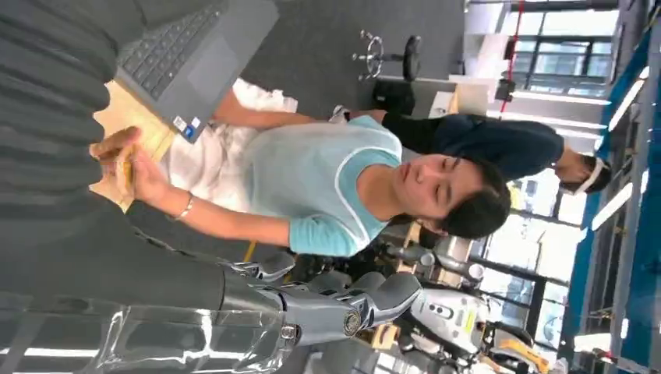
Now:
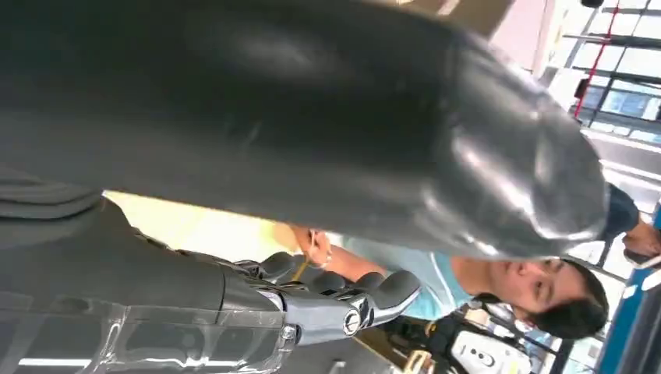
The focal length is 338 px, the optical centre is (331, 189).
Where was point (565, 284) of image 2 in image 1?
[462, 181]
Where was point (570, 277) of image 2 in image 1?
[467, 173]
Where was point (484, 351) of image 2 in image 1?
[442, 305]
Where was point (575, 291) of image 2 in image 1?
[472, 185]
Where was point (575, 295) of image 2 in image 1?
[473, 189]
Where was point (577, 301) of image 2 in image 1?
[476, 194]
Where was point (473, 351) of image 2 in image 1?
[431, 307]
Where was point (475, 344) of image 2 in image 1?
[432, 299]
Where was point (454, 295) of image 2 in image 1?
[365, 224]
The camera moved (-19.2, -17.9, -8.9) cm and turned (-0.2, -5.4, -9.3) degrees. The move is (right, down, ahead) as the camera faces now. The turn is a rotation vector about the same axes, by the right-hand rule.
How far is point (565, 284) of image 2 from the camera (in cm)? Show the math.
Match in image 1: (462, 181)
Lens distortion: small
Without the rotation = (462, 181) rotated by (0.2, 5.4, 9.3) degrees = (500, 204)
Parallax in y = 204 - 284 = -80 px
Pixels from centre = 204 - 189 = 15 px
Depth = (focal length × move down - pixels from centre × move ahead) / parallax = (338 × (-17.9) - 15 × (-8.9)) / (-80) = (-6050.2 - (-133.5)) / (-80) = -5916.7 / (-80) = 74.0 cm
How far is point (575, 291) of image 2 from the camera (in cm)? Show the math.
Match in image 1: (472, 185)
Lens distortion: small
Without the rotation = (472, 185) rotated by (0.2, 5.4, 9.3) degrees = (510, 210)
Parallax in y = 210 - 291 = -81 px
Pixels from centre = 210 - 189 = 21 px
Depth = (focal length × move down - pixels from centre × move ahead) / parallax = (338 × (-17.9) - 21 × (-8.9)) / (-81) = (-6050.2 - (-186.9)) / (-81) = -5863.3 / (-81) = 72.4 cm
